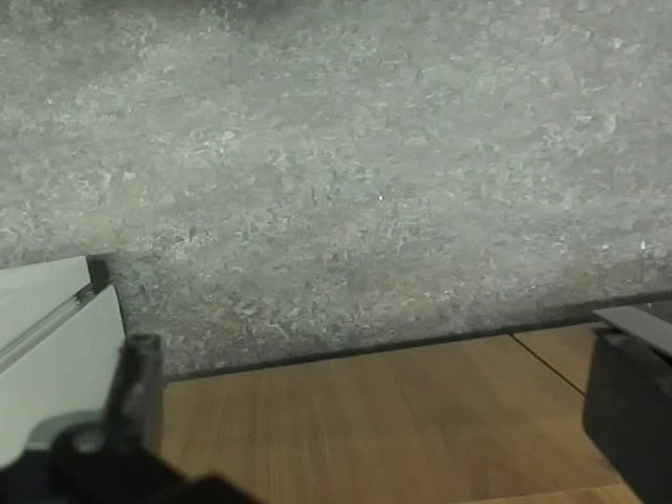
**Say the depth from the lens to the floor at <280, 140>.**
111.7 cm

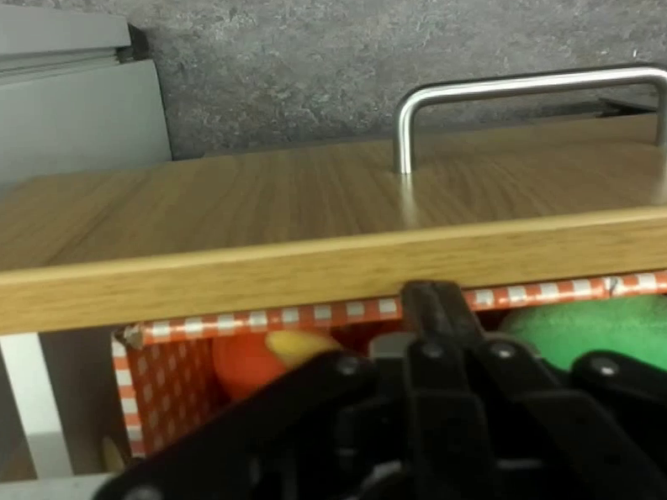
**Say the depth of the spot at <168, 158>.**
95.0 cm

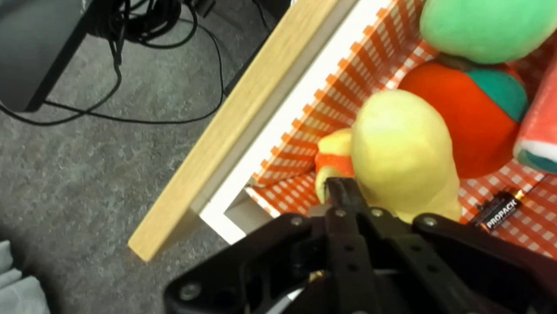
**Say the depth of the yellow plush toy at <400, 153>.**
15.3 cm

